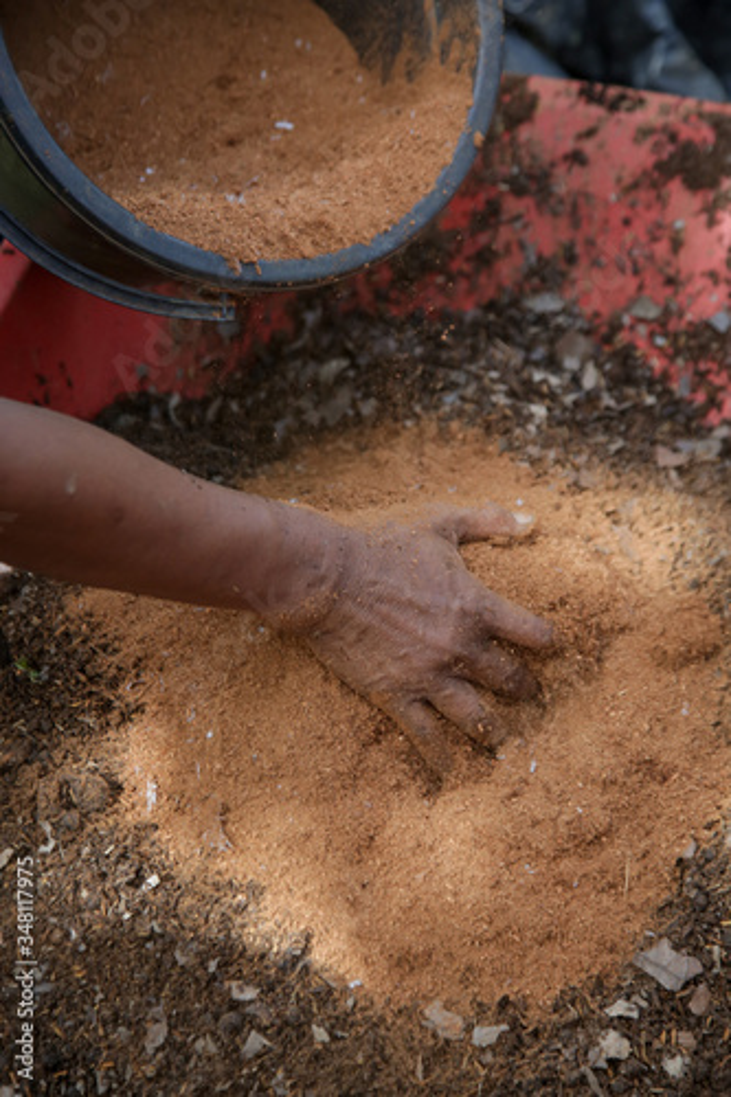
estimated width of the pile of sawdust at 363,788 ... 29.0 cm.
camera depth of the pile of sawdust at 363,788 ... 64.6 cm.
